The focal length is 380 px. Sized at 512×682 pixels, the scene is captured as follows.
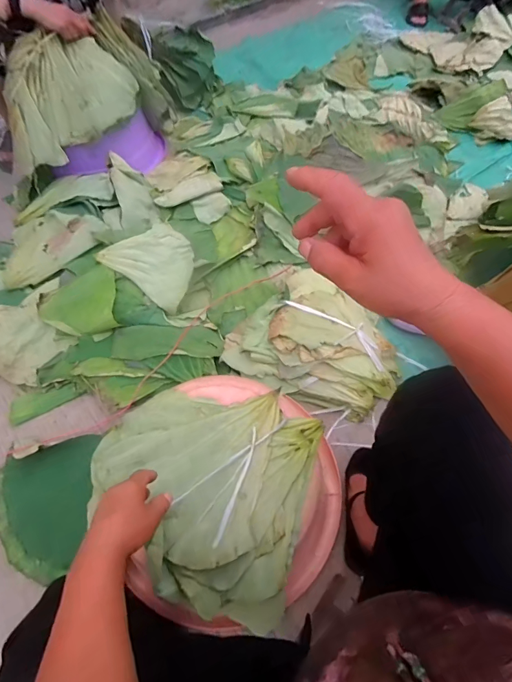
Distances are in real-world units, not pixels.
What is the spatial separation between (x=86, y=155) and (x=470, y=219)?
4.225 feet

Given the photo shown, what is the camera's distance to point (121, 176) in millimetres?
1117

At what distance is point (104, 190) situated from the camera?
115.2 centimetres

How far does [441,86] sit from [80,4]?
1396 mm

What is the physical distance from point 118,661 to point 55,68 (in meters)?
1.47

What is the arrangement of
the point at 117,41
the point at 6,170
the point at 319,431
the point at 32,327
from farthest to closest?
the point at 6,170, the point at 117,41, the point at 32,327, the point at 319,431

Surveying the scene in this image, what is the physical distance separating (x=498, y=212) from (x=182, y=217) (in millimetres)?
941

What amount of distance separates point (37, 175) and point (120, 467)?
106.7 centimetres

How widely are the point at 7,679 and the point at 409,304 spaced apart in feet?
1.54

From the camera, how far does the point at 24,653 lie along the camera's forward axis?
0.35 meters

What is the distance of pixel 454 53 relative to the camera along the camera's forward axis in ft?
6.06

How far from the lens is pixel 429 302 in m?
0.25

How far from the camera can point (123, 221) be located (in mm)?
1091

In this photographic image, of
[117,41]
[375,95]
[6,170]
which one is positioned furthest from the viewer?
[375,95]

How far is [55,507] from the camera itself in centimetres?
80.2

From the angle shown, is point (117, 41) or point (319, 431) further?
point (117, 41)

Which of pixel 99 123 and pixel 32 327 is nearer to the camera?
pixel 32 327

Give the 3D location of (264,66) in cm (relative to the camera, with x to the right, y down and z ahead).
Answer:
(4.0, -136.9, 189.3)

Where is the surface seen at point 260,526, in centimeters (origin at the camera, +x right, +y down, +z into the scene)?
(0.8, 28.9, 59.1)

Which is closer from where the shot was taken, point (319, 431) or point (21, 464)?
point (319, 431)

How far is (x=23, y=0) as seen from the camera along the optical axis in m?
1.11

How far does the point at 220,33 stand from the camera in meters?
2.05

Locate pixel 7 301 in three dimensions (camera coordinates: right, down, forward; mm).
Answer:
(-662, -104, 1010)
